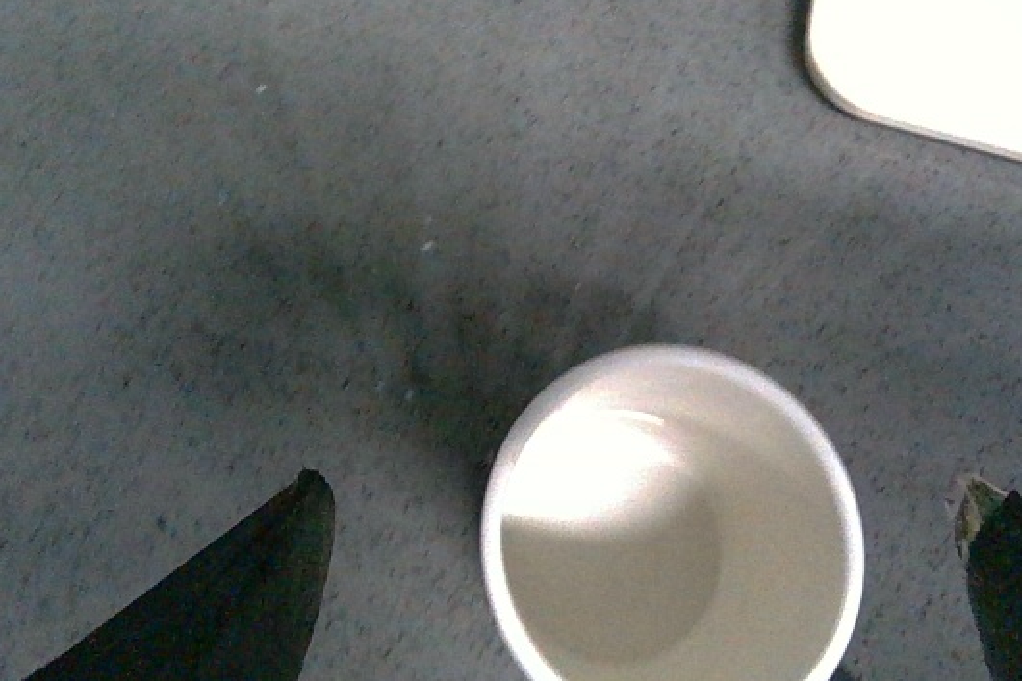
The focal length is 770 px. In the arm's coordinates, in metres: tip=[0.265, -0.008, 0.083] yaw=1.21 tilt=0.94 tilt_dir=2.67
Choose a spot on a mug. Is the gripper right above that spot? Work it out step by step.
Mug: pixel (672, 553)
Spot straight below the gripper: (514, 598)
Offset right in the picture ~ 0.051 m
Offset up in the picture ~ 0.015 m
Picture right, in the arm's axes = (cos(yaw), sin(yaw)) = (cos(1.21), sin(1.21)) = (0.353, 0.936)
Picture up, in the arm's axes = (-sin(yaw), cos(yaw)) = (-0.936, 0.353)
Move = offset right * picture right + offset up * picture up = 0.051 * (0.353, 0.936) + 0.015 * (-0.936, 0.353) = (0.004, 0.053) m
Goal = tip + move = (0.265, -0.008) + (0.004, 0.053) = (0.269, 0.045) m
Distance to move = sqrt(0.004**2 + 0.053**2) = 0.053 m
Lined up (within 0.02 m)? 0.053 >= 0.02, so no
